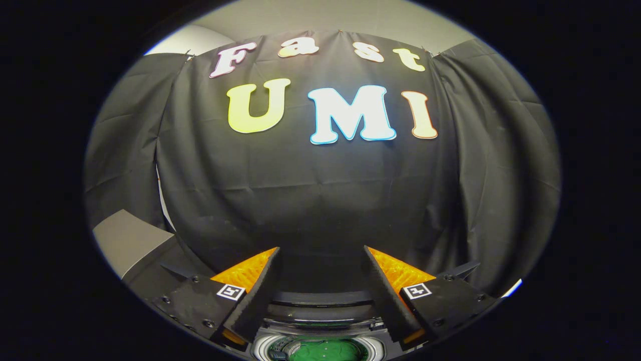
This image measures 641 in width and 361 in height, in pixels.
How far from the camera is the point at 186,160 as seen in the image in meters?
0.598

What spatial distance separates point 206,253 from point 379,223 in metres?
0.949

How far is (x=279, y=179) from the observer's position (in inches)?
25.72

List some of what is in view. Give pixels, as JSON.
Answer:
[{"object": "dark curved band", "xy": [320, 299]}]

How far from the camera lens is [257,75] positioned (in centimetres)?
58.8

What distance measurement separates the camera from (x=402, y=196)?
65.8cm

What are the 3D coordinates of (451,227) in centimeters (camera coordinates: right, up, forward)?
(67.0, -24.5, 64.7)

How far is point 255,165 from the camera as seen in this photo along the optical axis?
649mm

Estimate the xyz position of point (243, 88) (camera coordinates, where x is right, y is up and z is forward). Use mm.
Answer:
(-403, 559, 592)

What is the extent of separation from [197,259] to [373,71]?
58.86 inches

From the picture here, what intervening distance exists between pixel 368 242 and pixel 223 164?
30.47 inches

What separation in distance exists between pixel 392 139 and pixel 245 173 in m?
0.648

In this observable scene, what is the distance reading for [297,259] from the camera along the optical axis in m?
0.695

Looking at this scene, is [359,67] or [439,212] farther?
[439,212]

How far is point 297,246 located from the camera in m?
0.685

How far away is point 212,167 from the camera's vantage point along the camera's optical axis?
63.6cm
